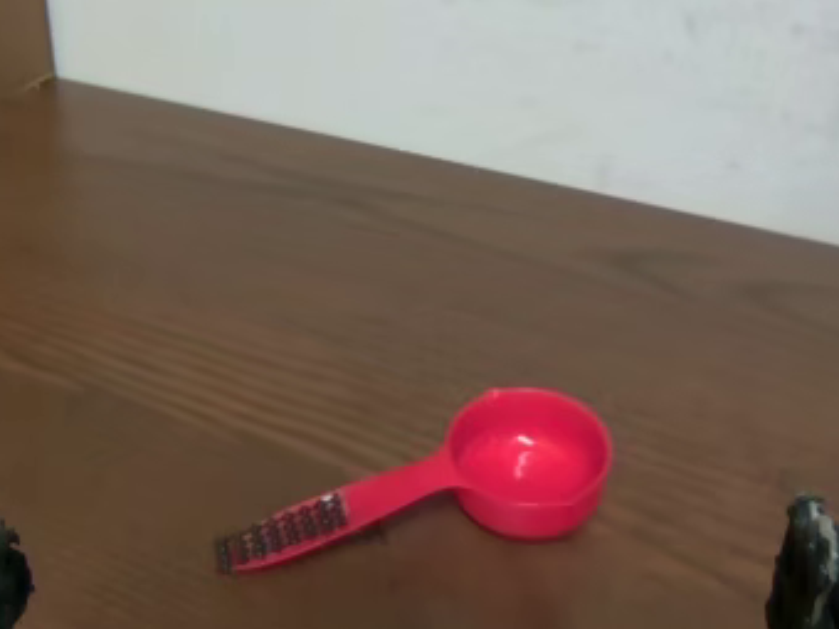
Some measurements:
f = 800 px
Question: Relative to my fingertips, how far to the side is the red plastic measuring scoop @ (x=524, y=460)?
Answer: 50 mm right or so.

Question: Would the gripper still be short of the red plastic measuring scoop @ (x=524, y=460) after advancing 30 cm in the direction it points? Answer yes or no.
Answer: No

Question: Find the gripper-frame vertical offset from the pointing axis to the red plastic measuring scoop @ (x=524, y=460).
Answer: You'd move 145 mm down.

